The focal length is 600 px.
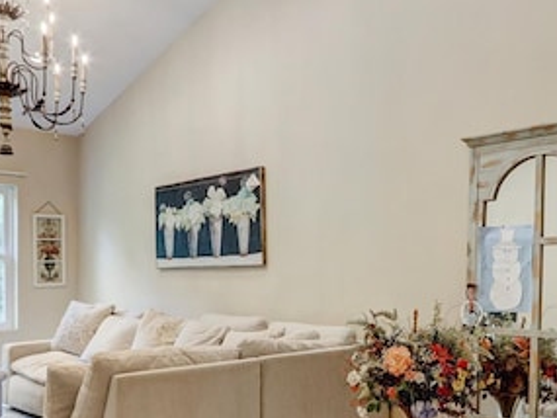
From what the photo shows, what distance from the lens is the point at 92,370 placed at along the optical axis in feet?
8.51

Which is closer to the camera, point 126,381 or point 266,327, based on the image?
point 126,381

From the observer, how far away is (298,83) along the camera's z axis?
14.6ft

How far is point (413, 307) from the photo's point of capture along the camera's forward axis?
3.55m

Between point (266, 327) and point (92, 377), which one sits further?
point (266, 327)

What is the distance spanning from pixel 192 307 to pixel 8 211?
2464 millimetres

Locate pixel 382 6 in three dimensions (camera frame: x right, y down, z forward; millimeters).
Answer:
(684, -1280, 3938)

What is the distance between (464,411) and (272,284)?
201 centimetres

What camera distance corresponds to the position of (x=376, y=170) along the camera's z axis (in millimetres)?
3863

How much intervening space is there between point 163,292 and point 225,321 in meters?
1.34

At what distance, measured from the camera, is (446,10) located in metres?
3.58

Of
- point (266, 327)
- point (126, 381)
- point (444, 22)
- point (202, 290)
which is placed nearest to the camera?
point (126, 381)

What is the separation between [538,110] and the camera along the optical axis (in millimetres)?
3105

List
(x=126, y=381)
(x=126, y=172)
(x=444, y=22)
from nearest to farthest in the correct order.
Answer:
(x=126, y=381) < (x=444, y=22) < (x=126, y=172)

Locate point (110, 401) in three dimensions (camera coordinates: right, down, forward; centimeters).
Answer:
(-70, 82, 256)

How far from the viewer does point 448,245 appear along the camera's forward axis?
11.2ft

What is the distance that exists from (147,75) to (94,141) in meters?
1.16

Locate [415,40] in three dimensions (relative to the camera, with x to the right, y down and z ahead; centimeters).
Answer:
(86, -103, 374)

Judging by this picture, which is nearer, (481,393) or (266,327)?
(481,393)

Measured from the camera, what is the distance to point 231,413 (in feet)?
9.50

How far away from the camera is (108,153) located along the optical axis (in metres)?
6.52

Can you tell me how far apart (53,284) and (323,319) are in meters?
3.71

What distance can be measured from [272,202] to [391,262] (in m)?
1.23
